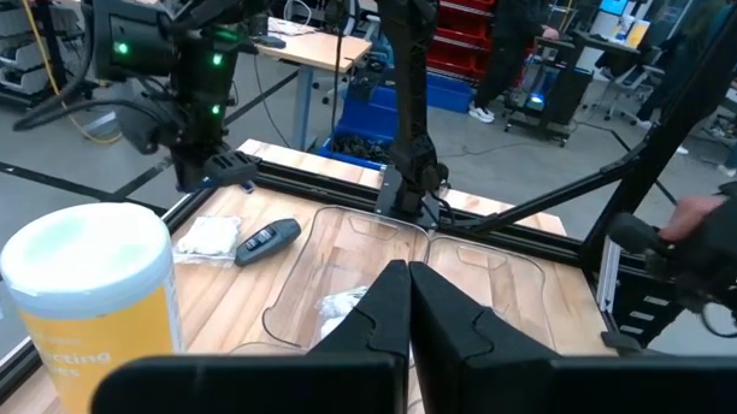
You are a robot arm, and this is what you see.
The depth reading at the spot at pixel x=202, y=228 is 0.64 m.
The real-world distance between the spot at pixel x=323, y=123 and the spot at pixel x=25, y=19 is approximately 1.89 m.
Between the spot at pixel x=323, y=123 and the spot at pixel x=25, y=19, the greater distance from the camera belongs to the spot at pixel x=323, y=123.
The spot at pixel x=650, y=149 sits 0.62 m from the camera.
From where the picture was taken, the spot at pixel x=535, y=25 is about 3.61 m away.
